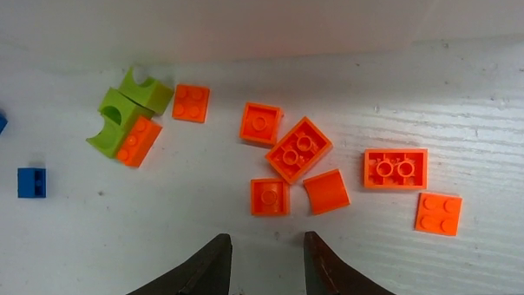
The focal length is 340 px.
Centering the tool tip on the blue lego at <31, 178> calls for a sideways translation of 12 cm left.
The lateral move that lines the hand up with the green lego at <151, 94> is 5 cm left.
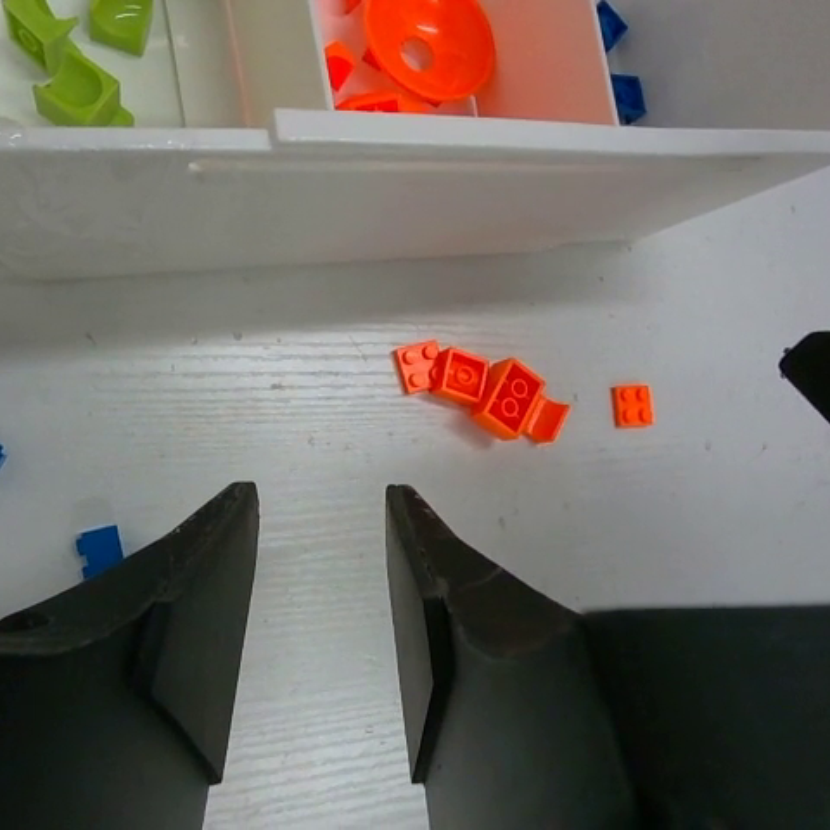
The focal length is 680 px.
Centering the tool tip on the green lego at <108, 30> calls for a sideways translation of 7 cm left.
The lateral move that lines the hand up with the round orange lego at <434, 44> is 3 cm right.
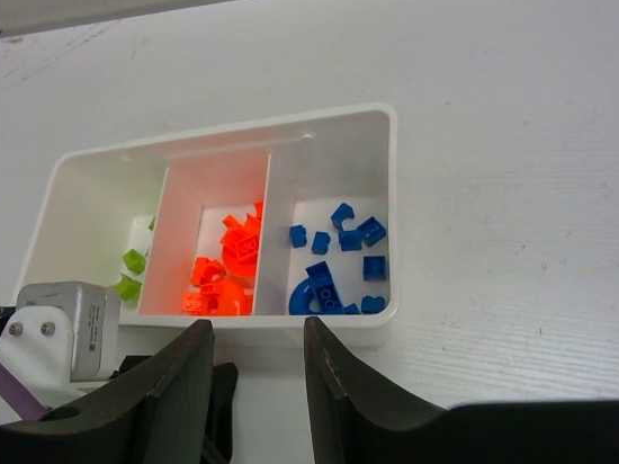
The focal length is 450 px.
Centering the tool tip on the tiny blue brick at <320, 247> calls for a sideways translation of 4 cm right.
